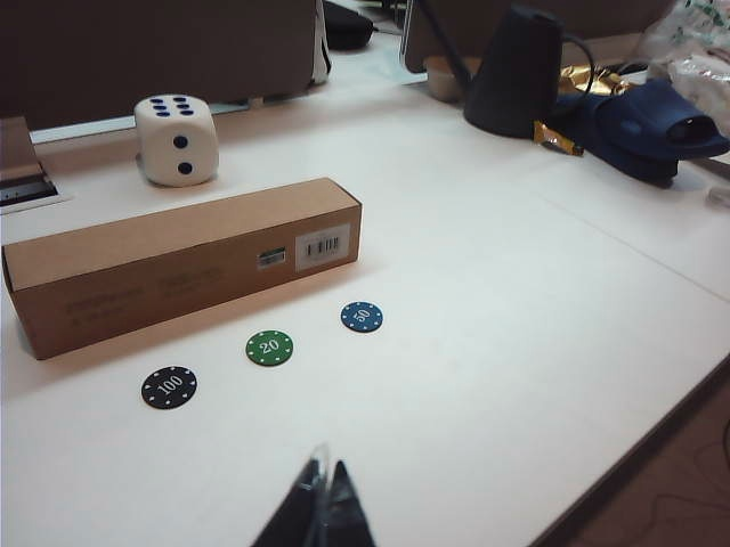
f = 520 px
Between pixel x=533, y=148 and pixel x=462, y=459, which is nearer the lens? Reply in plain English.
Between pixel x=462, y=459 and pixel x=533, y=148, the one more in the foreground is pixel x=462, y=459.

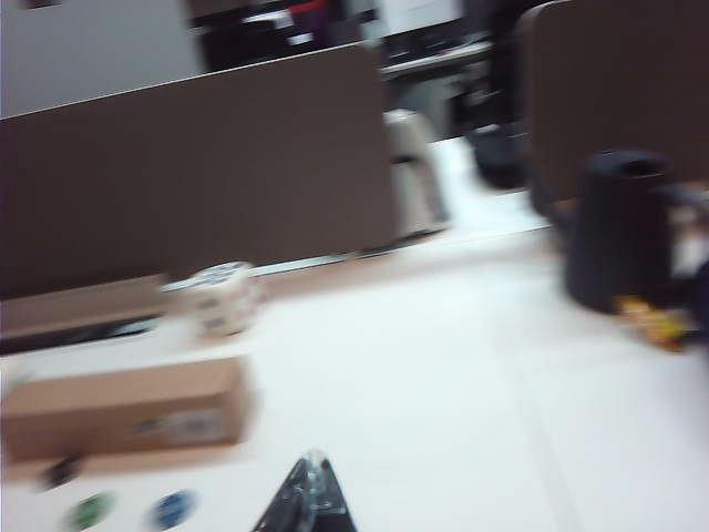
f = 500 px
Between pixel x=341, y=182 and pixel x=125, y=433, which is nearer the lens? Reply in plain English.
Between pixel x=125, y=433 and pixel x=341, y=182, the one more in the foreground is pixel x=125, y=433.

